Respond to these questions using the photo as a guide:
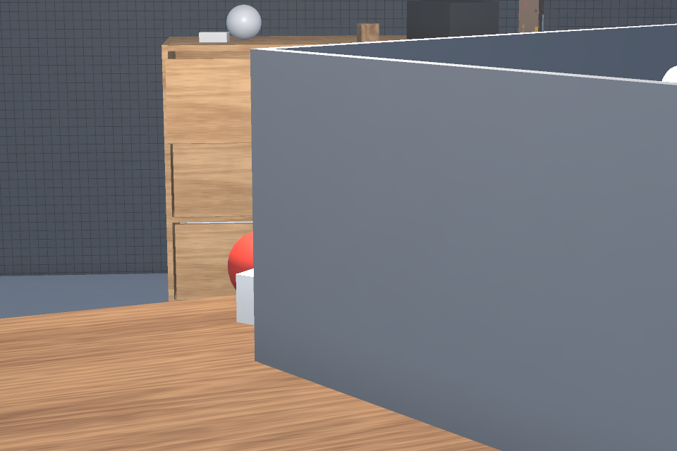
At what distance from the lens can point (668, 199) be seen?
0.682 meters

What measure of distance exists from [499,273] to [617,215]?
3.65 inches

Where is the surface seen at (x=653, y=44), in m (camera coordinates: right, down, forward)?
(0.275, -0.159, 1.198)

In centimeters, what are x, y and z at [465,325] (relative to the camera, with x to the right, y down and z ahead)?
(7.5, 5.9, 80.3)

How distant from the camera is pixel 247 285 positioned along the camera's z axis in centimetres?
106.0

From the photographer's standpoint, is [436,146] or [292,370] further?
[292,370]

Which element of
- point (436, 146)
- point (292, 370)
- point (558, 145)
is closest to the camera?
point (558, 145)

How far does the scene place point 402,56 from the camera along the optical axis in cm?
100.4

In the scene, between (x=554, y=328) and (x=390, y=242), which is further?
(x=390, y=242)

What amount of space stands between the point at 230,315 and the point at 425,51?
0.262m

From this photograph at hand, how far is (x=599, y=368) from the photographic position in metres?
0.730

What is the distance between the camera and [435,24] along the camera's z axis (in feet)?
8.411

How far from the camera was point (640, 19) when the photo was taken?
163.14 inches

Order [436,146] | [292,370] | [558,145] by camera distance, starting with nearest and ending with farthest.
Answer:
[558,145] < [436,146] < [292,370]

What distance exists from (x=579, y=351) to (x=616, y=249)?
65 mm

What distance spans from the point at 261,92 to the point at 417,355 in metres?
0.214

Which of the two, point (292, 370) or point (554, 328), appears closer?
point (554, 328)

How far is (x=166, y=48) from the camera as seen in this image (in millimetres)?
2479

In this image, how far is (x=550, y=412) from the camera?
29.98 inches

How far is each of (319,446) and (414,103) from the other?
21.0cm

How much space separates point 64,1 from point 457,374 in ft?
11.188

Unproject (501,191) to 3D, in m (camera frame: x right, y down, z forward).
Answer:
(0.092, -0.019, 0.768)

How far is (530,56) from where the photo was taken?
109.6 centimetres
